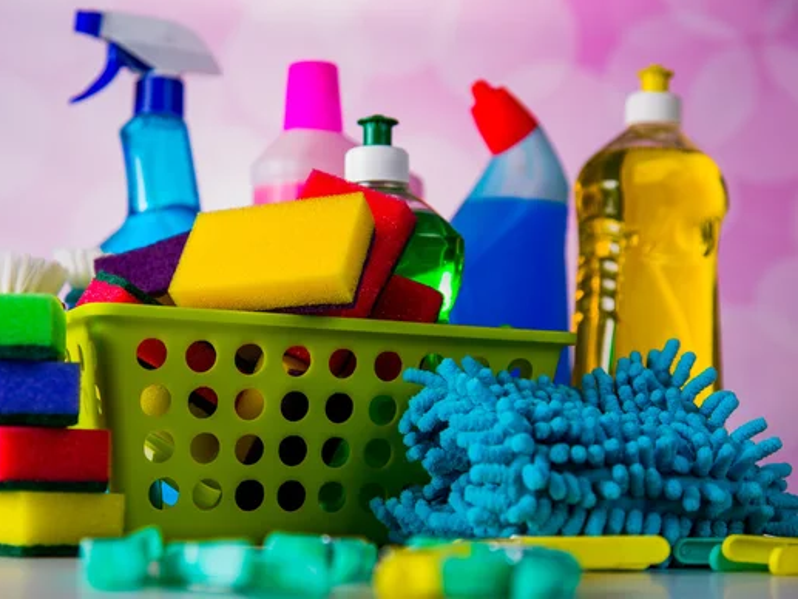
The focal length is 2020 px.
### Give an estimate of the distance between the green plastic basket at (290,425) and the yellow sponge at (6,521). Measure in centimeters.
Best guess: 14.4 cm.

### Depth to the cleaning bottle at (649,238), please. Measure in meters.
The camera is 1.141 m from the cleaning bottle at (649,238).

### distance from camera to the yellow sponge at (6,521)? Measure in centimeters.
The yellow sponge at (6,521) sits about 84.5 cm away.

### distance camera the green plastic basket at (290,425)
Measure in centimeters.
Its depth is about 92.2 cm.

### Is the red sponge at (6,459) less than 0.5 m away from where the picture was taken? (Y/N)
N

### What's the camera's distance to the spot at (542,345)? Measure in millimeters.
Roughly 982 mm from the viewpoint.

